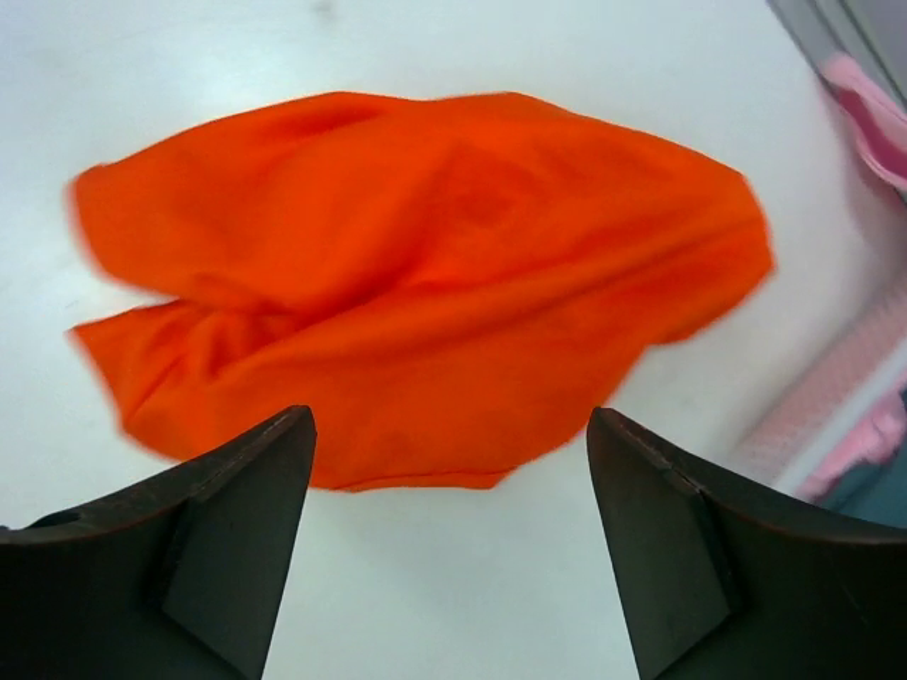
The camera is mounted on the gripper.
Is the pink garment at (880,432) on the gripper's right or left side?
Going by the photo, right.
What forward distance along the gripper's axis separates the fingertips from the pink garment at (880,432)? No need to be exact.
I'd say 12 cm.
